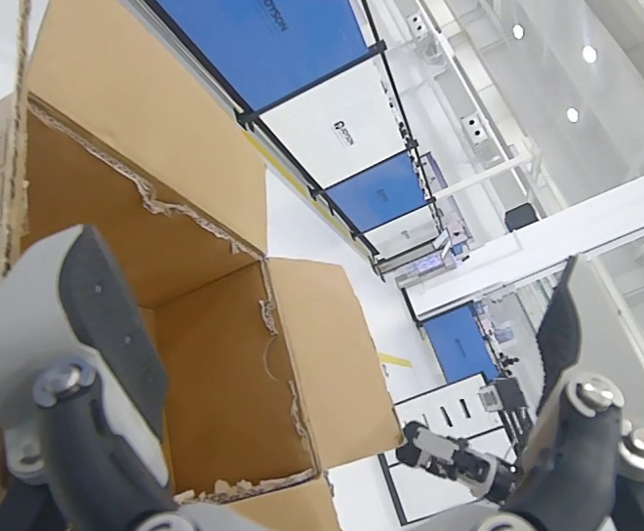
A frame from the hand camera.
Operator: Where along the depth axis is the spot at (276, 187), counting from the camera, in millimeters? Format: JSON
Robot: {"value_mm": 3446}
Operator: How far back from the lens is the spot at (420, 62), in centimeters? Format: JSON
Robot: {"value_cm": 671.7}
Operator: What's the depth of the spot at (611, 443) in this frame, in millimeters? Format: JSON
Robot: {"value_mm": 75}
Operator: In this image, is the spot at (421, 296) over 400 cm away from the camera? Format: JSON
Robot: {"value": true}
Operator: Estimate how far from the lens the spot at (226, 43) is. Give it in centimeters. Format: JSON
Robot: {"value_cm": 260.3}
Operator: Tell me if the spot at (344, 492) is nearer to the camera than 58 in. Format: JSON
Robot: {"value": false}
